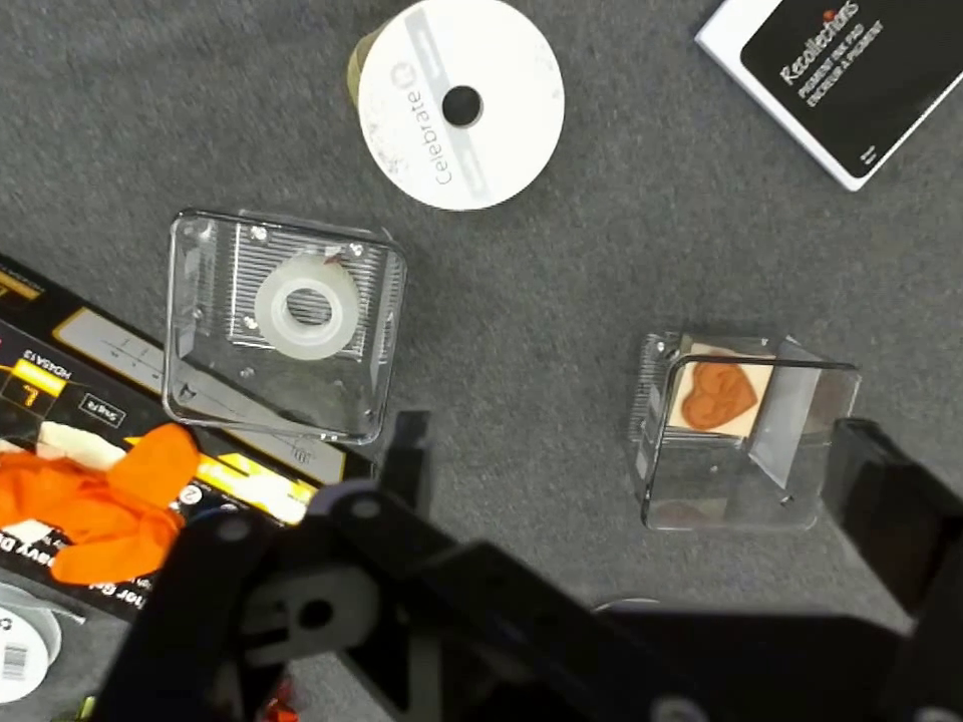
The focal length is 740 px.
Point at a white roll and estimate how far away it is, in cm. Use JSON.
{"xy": [307, 342], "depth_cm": 39.8}
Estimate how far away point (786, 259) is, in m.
0.429
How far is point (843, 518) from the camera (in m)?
0.155
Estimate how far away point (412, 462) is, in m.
0.131
